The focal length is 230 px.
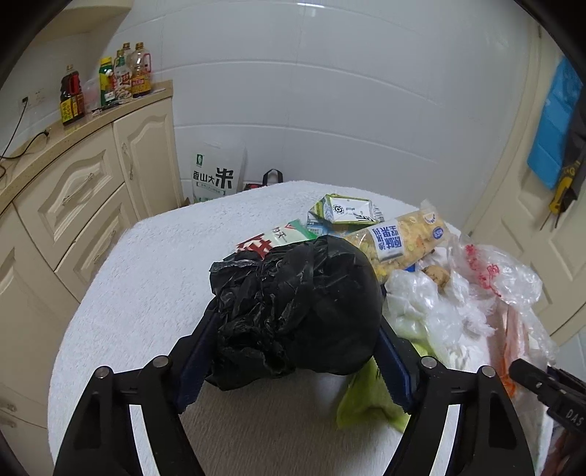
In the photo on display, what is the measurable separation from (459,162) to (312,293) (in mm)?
896

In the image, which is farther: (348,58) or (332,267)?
(348,58)

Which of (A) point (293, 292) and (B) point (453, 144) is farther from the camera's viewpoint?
(B) point (453, 144)

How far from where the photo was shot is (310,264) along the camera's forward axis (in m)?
0.097

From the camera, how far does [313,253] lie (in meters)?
0.101

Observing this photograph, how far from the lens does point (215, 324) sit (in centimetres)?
9.6

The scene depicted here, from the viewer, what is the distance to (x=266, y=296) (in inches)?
3.82

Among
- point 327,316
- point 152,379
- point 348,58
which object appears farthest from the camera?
point 348,58

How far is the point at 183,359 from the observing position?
7.0cm

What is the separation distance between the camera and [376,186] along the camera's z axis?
818 millimetres

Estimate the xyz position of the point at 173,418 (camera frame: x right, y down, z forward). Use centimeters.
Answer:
(-3.4, 4.9, 4.5)

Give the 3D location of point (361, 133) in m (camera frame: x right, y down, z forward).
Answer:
(0.245, -0.402, 0.701)

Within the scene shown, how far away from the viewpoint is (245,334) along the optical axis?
3.67 inches

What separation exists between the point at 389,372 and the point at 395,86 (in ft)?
2.662

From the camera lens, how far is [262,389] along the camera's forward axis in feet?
0.449

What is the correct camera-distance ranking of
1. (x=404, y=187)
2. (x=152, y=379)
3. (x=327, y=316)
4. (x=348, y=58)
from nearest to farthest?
1. (x=152, y=379)
2. (x=327, y=316)
3. (x=348, y=58)
4. (x=404, y=187)

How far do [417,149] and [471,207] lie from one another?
14.12 inches

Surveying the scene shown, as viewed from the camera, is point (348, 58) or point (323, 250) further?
point (348, 58)

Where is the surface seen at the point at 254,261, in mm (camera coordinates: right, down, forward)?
(-20, 8, 120)

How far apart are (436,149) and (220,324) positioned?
0.875 metres

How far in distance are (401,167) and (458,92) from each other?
383 millimetres

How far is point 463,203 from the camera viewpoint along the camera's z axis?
0.732 m

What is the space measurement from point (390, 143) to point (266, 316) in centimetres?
80.5
